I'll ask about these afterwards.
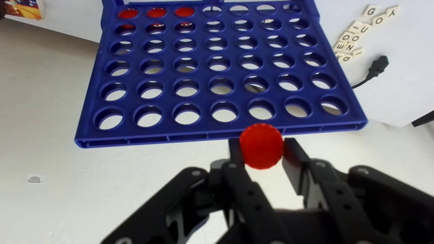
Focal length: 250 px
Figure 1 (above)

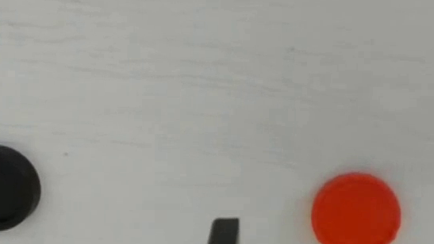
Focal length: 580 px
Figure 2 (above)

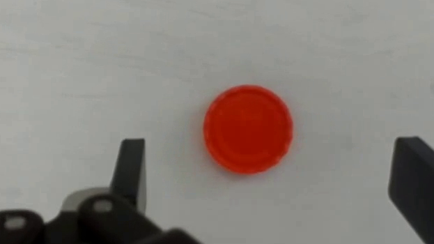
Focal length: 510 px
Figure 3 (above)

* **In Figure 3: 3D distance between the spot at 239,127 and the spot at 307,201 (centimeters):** 3.8
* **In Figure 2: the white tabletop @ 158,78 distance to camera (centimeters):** 21.0
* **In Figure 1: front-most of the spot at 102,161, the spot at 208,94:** spot at 208,94
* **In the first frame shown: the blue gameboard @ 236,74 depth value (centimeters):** 25.5
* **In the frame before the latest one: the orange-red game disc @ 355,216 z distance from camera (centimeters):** 20.3
